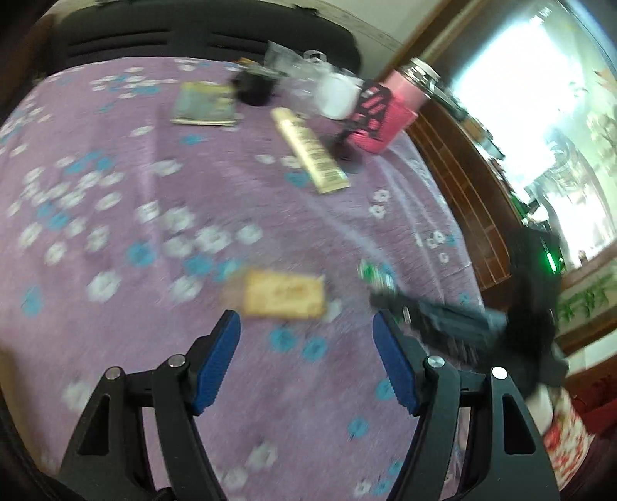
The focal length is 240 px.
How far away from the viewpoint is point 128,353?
0.120 meters

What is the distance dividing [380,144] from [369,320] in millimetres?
280

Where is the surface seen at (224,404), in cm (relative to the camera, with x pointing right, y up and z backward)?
(-5.8, -10.7, -13.6)

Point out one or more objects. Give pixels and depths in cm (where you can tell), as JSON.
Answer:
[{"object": "yellow biscuit packet", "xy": [284, 295], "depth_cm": 17.5}, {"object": "pink mesh basket", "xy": [390, 112]}, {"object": "cream tube", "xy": [309, 150], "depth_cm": 26.7}, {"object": "purple flowered tablecloth", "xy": [162, 216], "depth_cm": 17.2}]

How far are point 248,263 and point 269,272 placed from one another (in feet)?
0.061

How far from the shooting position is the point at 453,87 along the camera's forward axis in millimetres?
878

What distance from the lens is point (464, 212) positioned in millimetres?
799

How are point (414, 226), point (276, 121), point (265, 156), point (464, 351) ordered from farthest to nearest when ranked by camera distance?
point (414, 226) > point (276, 121) > point (265, 156) > point (464, 351)

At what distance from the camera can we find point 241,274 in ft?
0.608

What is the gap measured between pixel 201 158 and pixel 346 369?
248 mm

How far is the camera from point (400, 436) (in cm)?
17.5

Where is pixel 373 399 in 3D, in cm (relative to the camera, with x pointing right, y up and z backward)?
(6.2, -13.5, -18.5)

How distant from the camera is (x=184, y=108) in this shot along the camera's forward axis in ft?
0.759

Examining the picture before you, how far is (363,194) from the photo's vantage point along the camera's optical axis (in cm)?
30.1

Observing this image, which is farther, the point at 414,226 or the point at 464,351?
the point at 414,226

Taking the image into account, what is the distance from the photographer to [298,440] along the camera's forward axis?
143 millimetres

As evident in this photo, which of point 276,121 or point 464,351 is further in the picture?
point 276,121

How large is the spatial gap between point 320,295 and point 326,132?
0.874 feet
